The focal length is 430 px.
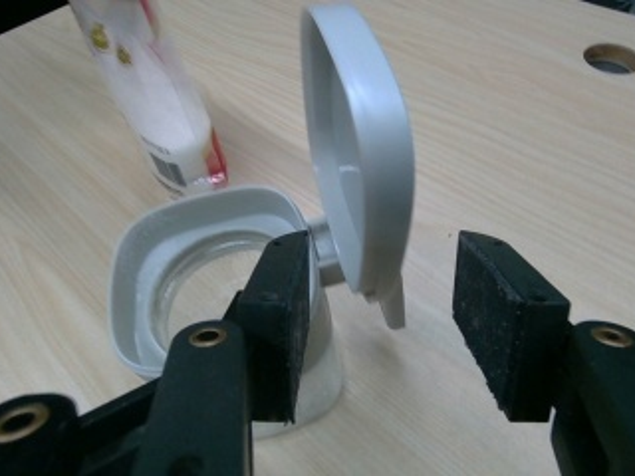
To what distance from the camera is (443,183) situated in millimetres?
305

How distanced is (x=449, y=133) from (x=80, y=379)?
29.9 cm

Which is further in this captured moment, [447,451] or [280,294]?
[447,451]

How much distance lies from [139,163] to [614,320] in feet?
1.143

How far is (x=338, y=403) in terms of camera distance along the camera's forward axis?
0.744ft

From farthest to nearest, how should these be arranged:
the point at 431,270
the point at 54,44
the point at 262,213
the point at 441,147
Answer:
the point at 54,44, the point at 441,147, the point at 431,270, the point at 262,213

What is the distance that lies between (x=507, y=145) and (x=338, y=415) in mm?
231

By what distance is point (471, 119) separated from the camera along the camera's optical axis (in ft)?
1.118

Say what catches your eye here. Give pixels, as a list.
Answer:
- lid (358, 149)

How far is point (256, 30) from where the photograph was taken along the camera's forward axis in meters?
0.454

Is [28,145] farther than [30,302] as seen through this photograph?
Yes

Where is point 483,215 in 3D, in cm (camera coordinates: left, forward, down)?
(-11.2, 28.5, -1.5)

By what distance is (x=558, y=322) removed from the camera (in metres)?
0.068

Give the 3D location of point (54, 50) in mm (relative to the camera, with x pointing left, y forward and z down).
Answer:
(276, 472, -198)

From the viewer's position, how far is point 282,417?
7.6 cm

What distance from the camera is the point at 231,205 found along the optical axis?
0.181 metres

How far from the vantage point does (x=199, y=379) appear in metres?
0.060
